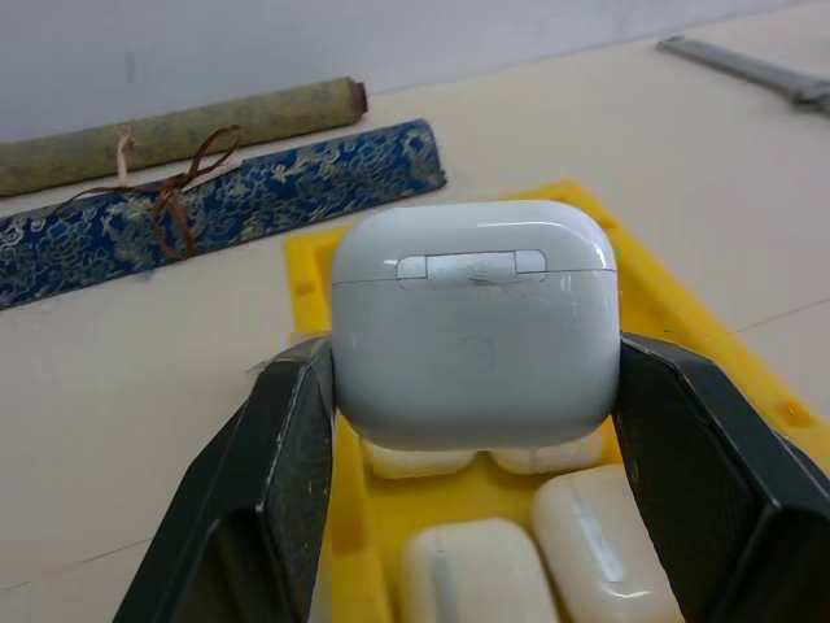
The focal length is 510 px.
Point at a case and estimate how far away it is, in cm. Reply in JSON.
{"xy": [472, 318], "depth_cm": 8.7}
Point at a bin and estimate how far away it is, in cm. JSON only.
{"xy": [673, 313], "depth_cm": 15.7}
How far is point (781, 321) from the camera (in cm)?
25.5
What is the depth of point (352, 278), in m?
0.091
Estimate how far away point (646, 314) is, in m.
0.166
